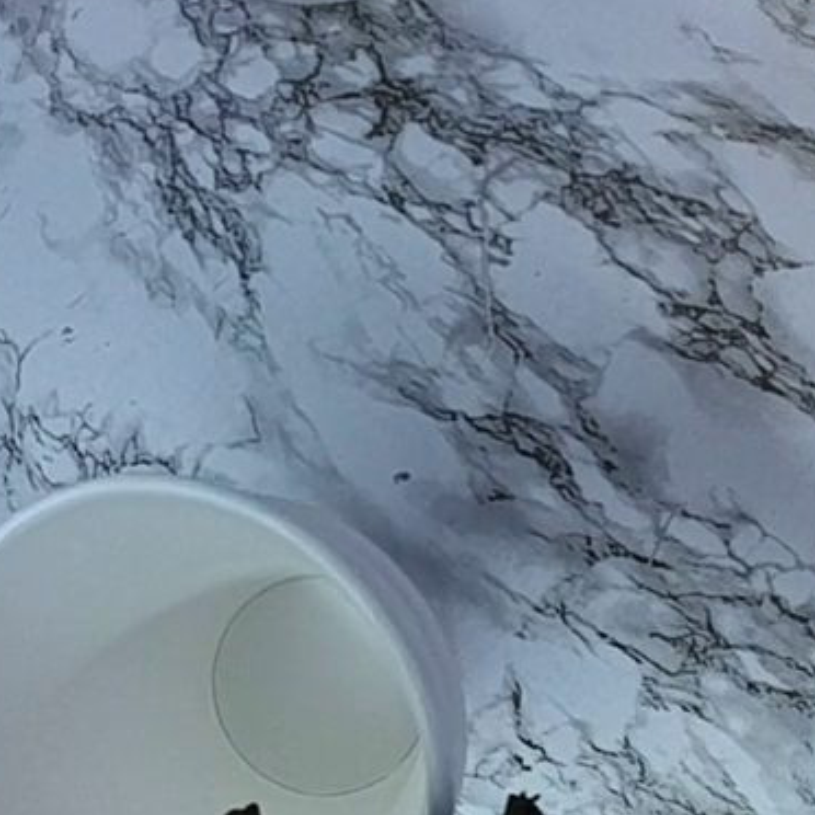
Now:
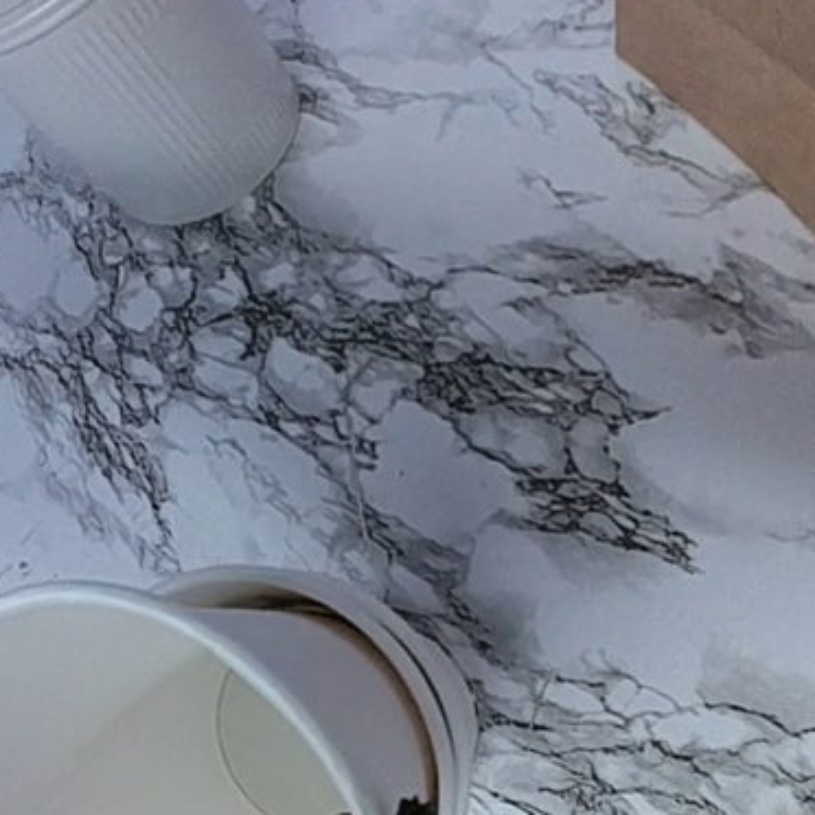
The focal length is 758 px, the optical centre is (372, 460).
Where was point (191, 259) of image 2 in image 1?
[318, 38]
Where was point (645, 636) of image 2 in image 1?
[774, 482]
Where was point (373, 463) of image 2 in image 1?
[507, 259]
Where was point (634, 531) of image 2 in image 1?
[772, 373]
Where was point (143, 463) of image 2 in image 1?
[235, 229]
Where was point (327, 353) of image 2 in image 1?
[466, 145]
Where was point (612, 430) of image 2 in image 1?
[757, 272]
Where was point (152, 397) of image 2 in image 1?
[255, 164]
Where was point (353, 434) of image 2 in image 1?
[488, 228]
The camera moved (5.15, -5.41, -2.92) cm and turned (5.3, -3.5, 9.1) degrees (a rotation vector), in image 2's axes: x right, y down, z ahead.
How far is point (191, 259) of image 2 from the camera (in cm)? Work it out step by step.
Same point in image 1: (318, 38)
Lens distortion: too large to triangulate
Depth ≈ 32.8 cm
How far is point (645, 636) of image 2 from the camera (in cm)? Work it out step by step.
Same point in image 1: (774, 482)
Lens distortion: too large to triangulate
Depth ≈ 24.1 cm
